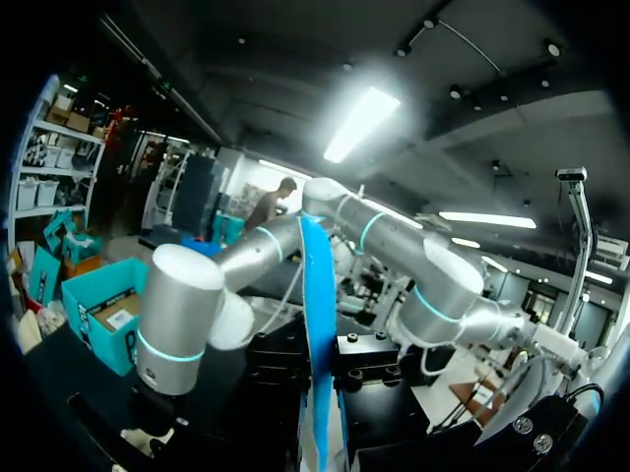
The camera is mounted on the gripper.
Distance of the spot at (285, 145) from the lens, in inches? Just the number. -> 182.1
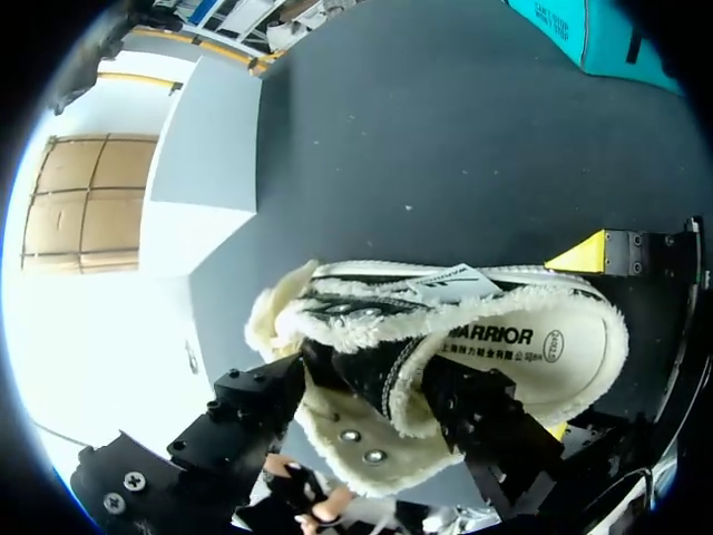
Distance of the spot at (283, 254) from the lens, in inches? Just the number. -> 9.5
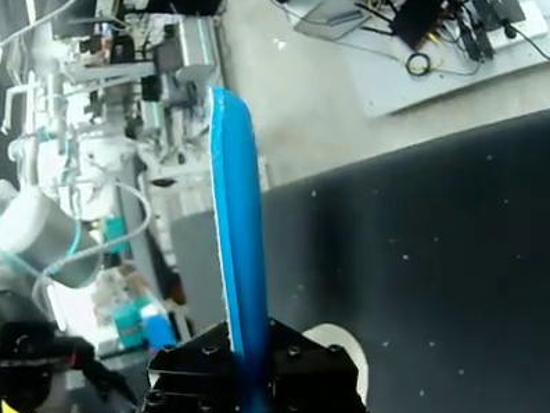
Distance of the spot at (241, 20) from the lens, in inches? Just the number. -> 60.5
